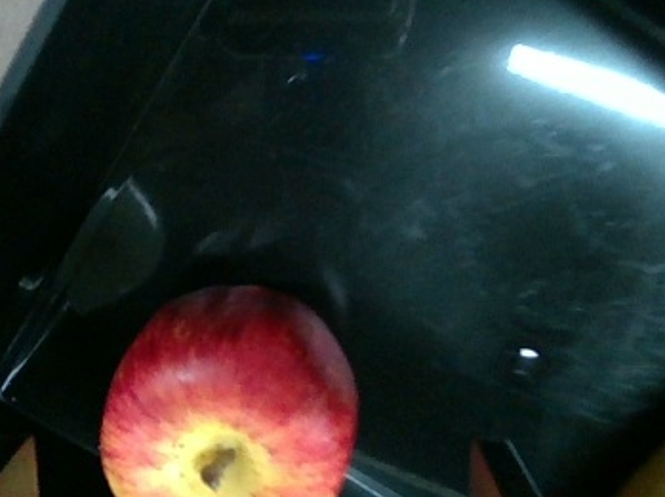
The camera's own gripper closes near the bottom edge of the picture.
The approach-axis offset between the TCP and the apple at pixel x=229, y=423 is 19 mm.
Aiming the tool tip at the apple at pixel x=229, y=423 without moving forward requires 7 mm to the left and 5 mm up.
